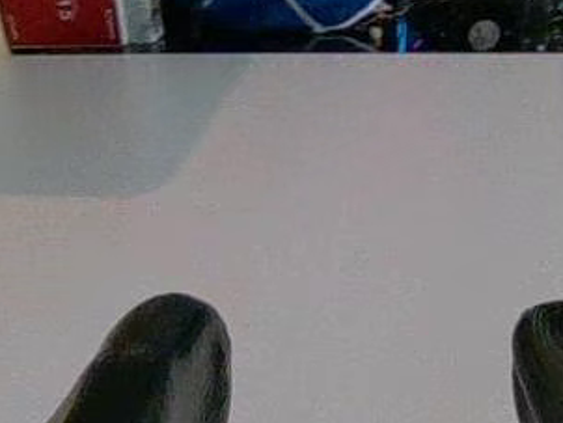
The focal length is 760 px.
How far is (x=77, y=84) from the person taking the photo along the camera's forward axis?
771 millimetres

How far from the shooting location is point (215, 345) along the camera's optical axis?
0.10 m

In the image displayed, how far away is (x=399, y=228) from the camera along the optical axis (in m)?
0.45

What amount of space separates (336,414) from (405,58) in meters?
0.55

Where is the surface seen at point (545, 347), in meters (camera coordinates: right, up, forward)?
(0.032, -0.017, 0.090)

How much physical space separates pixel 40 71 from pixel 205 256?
1.536 ft

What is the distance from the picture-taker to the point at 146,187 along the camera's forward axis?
523mm

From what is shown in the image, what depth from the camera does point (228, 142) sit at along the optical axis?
23.52 inches

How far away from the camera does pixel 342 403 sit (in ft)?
1.03

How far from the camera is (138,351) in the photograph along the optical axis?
0.08 meters

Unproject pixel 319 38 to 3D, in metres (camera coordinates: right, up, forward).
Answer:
(0.047, 0.209, 0.937)

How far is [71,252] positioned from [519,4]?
0.83 m

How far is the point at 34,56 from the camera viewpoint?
865 millimetres

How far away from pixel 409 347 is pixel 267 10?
2.163 feet

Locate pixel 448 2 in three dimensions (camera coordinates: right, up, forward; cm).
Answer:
(23.5, 29.2, 108.0)

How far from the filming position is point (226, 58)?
2.694 ft
